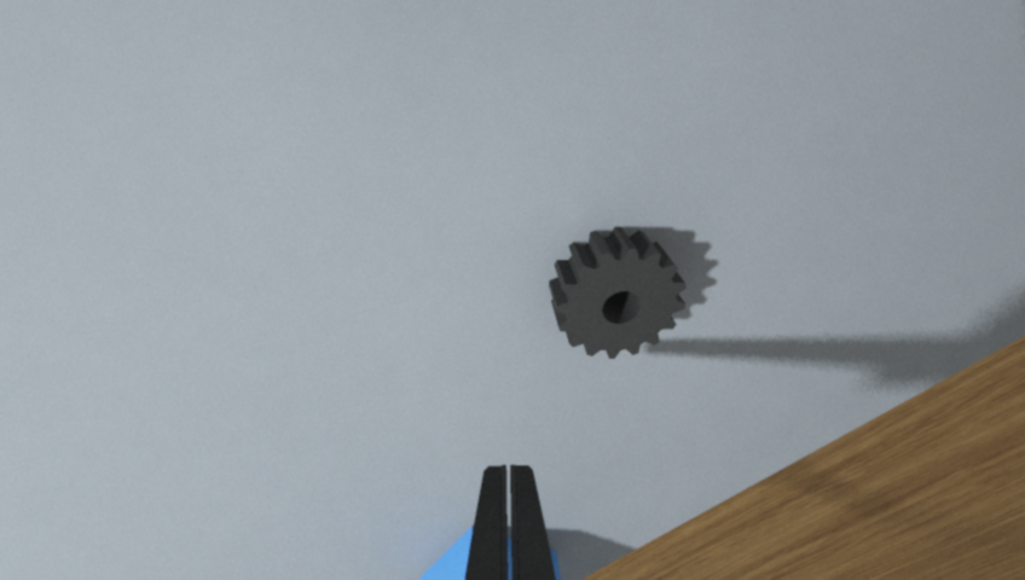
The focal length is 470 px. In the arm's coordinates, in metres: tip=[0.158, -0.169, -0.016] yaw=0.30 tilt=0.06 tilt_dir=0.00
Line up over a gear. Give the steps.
Gear: at (609, 277)
Spot straight below the gripper: (496, 340)
Error right in the picture ≈ 0.032 m
Error up in the picture ≈ 0.032 m
Picture right, in the arm's axes = (cos(yaw), sin(yaw)) = (cos(0.30), sin(0.30)) = (0.955, 0.296)
Picture up, in the arm's axes = (-sin(yaw), cos(yaw)) = (-0.296, 0.955)
Move = error right · picture right + error up · picture up = 0.032 · (0.955, 0.296) + 0.032 · (-0.296, 0.955) = (0.021, 0.040) m
New position = tip + move = (0.158, -0.169) + (0.021, 0.040) = (0.179, -0.129) m
Length of the move = √(0.021² + 0.040²) = 0.045 m
Lined up before the move (within 0.02 m)? 0.045 ≥ 0.02, so no
